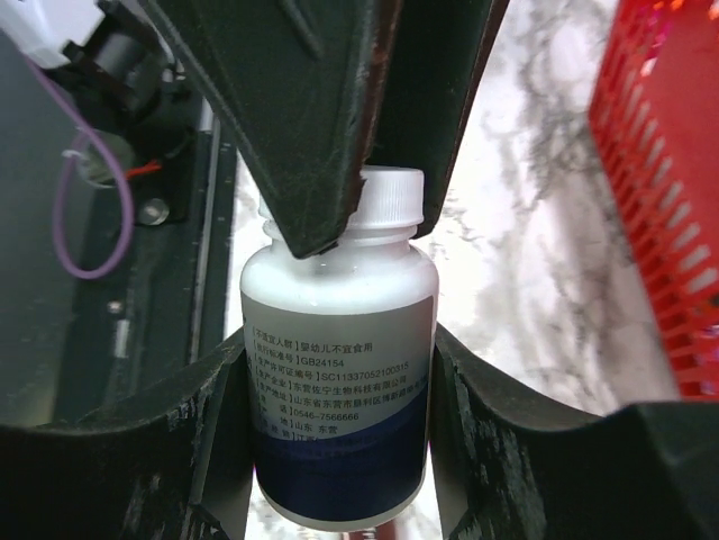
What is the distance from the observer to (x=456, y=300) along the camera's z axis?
0.380 meters

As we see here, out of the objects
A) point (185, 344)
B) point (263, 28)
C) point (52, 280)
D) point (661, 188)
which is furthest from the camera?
point (52, 280)

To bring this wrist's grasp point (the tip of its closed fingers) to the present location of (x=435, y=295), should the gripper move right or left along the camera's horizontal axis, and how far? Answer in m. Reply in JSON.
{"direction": "right", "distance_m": 0.024}

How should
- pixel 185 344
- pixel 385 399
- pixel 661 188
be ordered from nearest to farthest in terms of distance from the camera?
pixel 385 399 < pixel 661 188 < pixel 185 344

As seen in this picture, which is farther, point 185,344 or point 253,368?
point 185,344

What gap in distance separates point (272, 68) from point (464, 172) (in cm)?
36.3

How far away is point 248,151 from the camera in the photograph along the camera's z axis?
86 millimetres

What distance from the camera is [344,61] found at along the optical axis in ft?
0.238

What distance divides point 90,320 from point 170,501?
1.376 feet

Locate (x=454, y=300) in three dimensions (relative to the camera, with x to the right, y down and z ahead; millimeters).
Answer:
(79, 25, 380)

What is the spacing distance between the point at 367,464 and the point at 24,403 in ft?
1.434

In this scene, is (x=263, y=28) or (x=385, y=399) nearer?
(x=263, y=28)

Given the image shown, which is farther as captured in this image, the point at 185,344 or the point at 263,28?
the point at 185,344

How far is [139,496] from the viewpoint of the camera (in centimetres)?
6.2

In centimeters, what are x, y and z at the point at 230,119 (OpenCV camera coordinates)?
(-2.5, -2.9, 8.5)

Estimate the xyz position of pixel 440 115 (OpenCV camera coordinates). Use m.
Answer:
(0.019, -0.038, 0.108)

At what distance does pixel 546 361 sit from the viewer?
35.3 cm

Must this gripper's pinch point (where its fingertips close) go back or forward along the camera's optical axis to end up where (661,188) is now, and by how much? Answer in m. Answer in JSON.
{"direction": "forward", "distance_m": 0.146}

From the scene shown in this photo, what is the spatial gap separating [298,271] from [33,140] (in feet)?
1.889

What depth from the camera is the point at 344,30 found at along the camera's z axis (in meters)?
0.072

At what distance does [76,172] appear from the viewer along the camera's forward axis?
19.06 inches

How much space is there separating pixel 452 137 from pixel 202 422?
0.085 m

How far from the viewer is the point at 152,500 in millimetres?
65

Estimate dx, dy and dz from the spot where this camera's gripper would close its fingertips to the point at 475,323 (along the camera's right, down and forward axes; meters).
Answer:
(0.101, 0.023, 0.222)

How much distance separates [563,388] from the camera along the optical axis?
1.129ft

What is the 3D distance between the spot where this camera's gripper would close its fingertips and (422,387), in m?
0.045

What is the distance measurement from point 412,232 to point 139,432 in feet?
0.223
